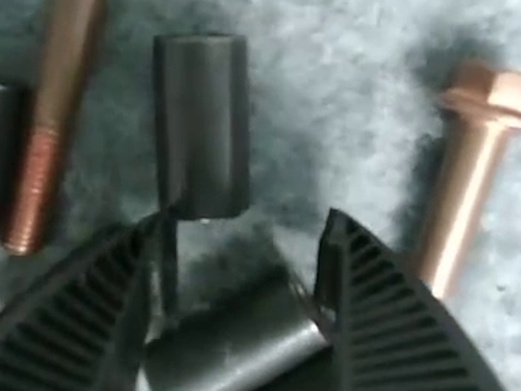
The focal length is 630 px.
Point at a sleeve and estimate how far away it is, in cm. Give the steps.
Position in the image: (234, 348)
Endpoints: (210, 313), (253, 390)
Size in the image = sqrt((253 - 210)**2 + (390 - 313)**2) = 88 px
Actual size ~ 1.6 cm
Depth = focal length * actual size / size in the image = 630 * 1.6 / 88 = 11.5 cm
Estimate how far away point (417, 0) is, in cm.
12.0
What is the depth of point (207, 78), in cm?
11.1
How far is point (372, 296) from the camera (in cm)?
9.8
